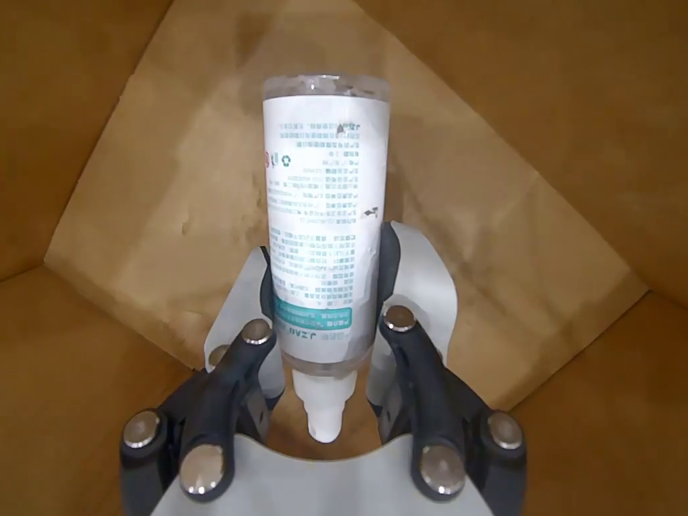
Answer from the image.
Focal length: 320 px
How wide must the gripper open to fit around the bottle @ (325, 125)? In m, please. Approx. 0.034 m.
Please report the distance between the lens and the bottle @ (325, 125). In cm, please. Approx. 8.2 cm.
